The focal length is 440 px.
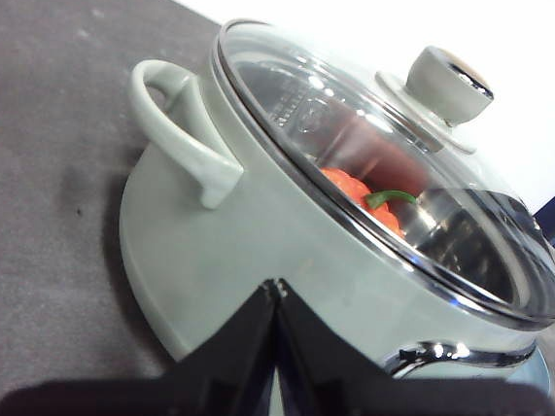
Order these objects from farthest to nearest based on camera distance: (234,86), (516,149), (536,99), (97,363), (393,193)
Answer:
(516,149)
(536,99)
(393,193)
(97,363)
(234,86)

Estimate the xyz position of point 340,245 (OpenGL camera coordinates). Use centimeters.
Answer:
(2.4, -1.4, -16.6)

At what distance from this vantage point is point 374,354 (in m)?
0.18

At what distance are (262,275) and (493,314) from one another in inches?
3.70

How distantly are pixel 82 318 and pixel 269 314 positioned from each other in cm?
15.8

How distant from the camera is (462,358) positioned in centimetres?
18.6

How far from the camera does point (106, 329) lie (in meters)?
0.23

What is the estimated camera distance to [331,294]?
0.564 feet

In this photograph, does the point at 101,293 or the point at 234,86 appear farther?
the point at 101,293

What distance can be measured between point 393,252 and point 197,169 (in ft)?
0.27

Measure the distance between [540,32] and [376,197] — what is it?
2.760 feet

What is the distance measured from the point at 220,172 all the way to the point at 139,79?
0.170 feet

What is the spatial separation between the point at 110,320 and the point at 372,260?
0.492ft

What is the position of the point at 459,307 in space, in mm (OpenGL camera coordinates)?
(71, -39, -173)

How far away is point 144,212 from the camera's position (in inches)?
8.89

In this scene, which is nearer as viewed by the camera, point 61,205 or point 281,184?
point 281,184

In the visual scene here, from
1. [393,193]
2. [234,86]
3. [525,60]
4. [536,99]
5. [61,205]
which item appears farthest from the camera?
[536,99]

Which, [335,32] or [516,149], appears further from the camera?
[516,149]

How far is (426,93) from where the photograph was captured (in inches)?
9.17

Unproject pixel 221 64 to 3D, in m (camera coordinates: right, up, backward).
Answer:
(-0.026, 0.067, -0.207)

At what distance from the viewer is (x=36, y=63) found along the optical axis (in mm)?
369

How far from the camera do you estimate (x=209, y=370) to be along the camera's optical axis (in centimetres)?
8.1

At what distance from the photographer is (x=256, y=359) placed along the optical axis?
0.09 m
